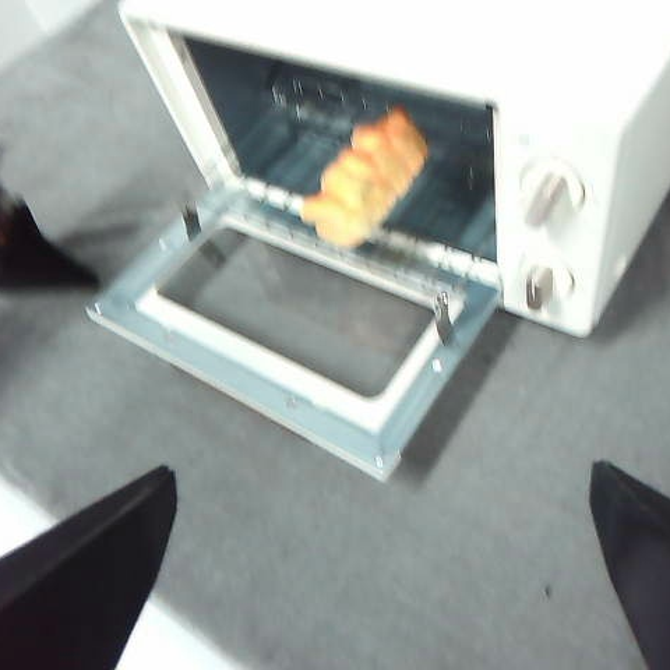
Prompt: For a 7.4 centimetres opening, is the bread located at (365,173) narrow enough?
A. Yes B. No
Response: A

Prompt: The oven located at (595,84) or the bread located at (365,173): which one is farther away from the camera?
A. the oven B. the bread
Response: B

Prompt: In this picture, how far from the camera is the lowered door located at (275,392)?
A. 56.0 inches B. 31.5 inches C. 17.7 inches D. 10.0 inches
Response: C

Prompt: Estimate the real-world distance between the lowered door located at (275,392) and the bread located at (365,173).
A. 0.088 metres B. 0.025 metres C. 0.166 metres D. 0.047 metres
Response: C

